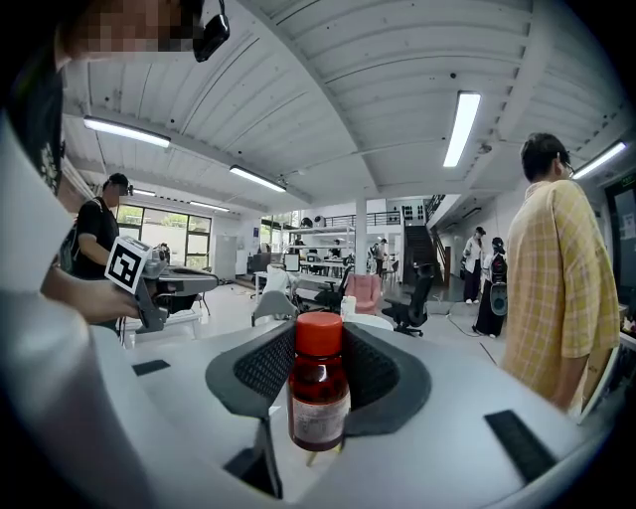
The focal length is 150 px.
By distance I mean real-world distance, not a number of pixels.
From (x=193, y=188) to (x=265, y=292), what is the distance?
3.77 meters

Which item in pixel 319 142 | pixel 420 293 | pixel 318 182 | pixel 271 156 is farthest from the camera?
pixel 318 182

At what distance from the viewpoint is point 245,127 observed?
1.59 m

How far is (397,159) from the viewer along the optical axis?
216.3 centimetres

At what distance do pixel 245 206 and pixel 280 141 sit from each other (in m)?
3.15

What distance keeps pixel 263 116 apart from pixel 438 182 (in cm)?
340.3

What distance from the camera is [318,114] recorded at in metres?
1.44

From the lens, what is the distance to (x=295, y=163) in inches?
100.59

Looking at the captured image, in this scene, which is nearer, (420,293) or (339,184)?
(420,293)

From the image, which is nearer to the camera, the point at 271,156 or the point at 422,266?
the point at 422,266

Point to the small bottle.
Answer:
(318, 394)

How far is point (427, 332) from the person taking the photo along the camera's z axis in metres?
2.02

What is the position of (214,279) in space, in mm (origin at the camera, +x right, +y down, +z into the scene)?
(-194, 55, 243)

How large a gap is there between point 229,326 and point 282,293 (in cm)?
162.9

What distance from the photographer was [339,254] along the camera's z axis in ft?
18.54

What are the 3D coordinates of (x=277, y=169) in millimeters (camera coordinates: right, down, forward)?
(-833, -1624, 2763)

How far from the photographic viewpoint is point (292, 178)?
10.343 feet

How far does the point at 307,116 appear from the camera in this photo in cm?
147.7
